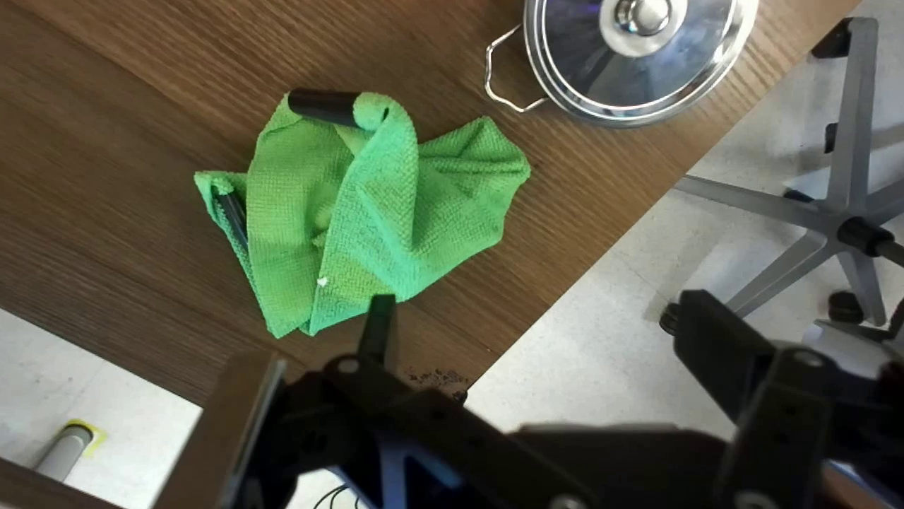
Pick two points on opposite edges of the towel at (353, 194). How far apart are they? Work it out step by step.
True size ≈ 14.2 cm
Opposite edges: (236, 255), (493, 122)
Size in pixels = √((493 − 236)² + (255 − 122)²) = 289 px
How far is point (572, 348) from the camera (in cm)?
132.2
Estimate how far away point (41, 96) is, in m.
0.245
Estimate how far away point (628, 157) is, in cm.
27.0
